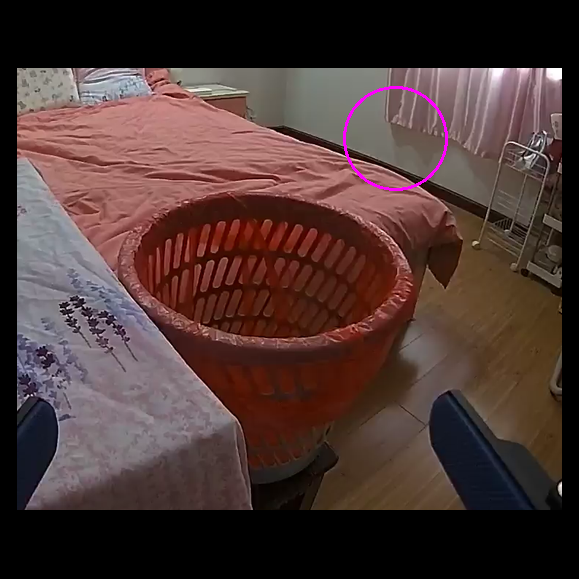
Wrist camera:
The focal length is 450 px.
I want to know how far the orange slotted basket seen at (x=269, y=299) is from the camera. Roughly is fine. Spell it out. Fifty-six centimetres
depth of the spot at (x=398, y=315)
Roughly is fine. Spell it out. Thirty-four centimetres
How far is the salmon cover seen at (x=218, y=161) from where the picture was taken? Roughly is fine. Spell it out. One hundred thirty centimetres
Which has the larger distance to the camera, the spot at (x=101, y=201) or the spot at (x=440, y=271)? The spot at (x=440, y=271)
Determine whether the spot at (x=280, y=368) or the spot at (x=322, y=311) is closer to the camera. The spot at (x=280, y=368)
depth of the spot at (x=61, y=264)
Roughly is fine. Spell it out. Thirty-two centimetres
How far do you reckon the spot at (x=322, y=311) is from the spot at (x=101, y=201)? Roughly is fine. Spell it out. Seventy-two centimetres
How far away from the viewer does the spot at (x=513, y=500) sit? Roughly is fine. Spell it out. Seven centimetres
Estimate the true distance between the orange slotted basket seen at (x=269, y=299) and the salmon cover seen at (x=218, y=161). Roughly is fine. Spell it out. Eighty-seven centimetres
